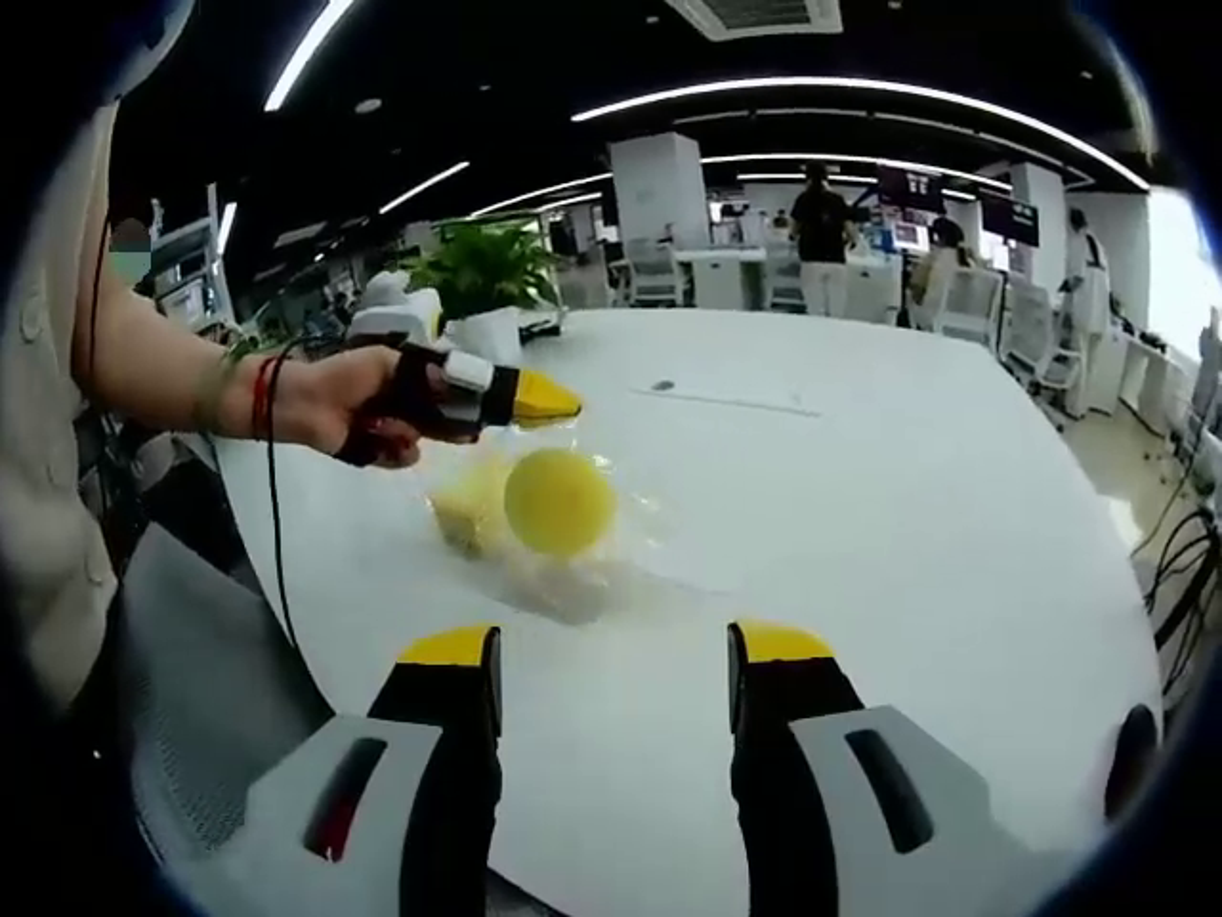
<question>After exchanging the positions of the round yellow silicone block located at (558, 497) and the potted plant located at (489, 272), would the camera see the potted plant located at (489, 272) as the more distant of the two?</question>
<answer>No.</answer>
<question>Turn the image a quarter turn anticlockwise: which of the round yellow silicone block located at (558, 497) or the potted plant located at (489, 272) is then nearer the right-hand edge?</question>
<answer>The round yellow silicone block.</answer>
